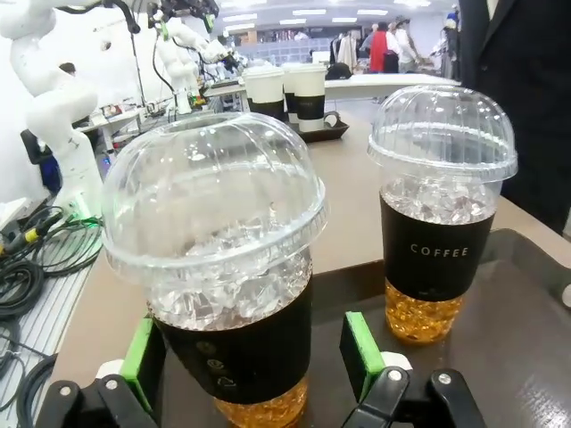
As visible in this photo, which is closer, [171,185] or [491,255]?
[171,185]

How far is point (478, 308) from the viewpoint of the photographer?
0.227 m

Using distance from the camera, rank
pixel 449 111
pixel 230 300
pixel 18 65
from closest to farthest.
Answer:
1. pixel 230 300
2. pixel 449 111
3. pixel 18 65

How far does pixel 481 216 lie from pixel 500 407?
123 mm

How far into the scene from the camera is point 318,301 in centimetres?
27.1

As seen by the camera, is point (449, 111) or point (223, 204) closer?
point (223, 204)

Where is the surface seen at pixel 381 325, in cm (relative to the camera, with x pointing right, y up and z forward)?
(8.2, -8.1, 24.3)

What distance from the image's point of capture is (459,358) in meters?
0.192

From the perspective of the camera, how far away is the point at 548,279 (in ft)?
0.711

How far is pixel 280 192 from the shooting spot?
0.115m

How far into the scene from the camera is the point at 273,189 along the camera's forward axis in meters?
0.115

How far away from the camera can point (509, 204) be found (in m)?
0.336

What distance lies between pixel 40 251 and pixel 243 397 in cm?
81.4

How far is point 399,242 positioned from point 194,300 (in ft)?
0.414

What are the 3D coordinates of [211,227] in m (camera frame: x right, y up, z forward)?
(-0.023, -0.001, 0.110)

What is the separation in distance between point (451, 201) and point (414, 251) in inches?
1.51

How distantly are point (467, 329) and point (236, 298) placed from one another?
19.8cm

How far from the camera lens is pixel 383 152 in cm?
16.3

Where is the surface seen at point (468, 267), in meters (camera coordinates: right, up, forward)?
(0.114, -0.026, 0.172)

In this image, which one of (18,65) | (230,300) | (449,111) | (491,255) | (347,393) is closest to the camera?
(230,300)

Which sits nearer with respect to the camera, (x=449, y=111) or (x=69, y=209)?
(x=449, y=111)

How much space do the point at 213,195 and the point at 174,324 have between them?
0.048 m

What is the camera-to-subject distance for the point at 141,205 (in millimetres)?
108
